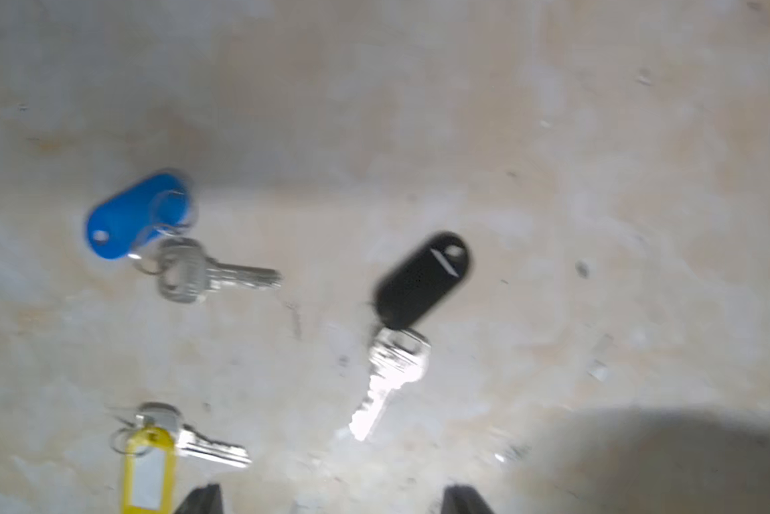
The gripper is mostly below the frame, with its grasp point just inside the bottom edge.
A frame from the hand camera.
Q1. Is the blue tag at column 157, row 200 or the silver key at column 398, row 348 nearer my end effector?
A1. silver key

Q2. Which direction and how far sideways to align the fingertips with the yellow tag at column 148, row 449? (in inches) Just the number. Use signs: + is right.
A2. -3.5

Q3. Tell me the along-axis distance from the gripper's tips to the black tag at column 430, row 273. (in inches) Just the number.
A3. 4.3

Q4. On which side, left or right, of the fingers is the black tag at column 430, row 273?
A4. right

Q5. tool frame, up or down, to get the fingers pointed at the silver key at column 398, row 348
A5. down

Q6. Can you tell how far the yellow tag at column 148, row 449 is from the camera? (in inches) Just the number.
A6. 8.0

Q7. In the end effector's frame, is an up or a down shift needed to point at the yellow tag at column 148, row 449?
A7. down

